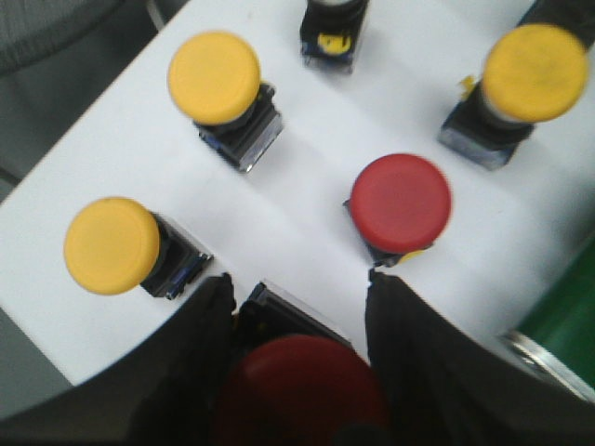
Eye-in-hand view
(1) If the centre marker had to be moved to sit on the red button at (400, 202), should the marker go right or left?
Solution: right
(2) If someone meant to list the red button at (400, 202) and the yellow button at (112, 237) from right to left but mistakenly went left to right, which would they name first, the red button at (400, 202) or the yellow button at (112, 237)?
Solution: the yellow button
